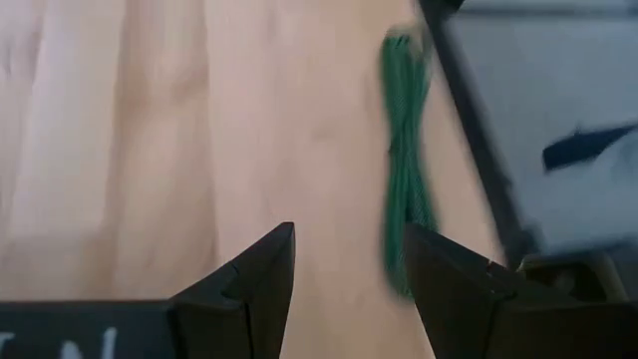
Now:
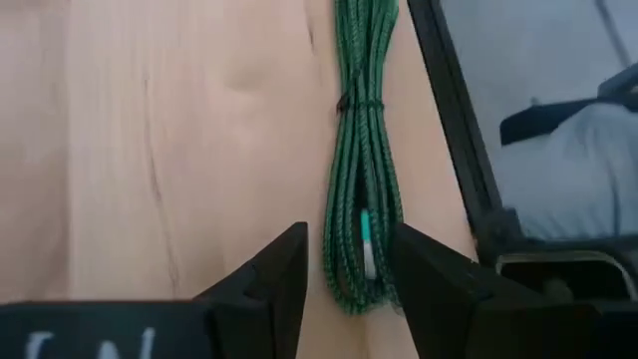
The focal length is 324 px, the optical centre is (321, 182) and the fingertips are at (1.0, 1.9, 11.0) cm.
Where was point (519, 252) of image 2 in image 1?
[539, 257]
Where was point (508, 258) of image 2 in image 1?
[530, 261]
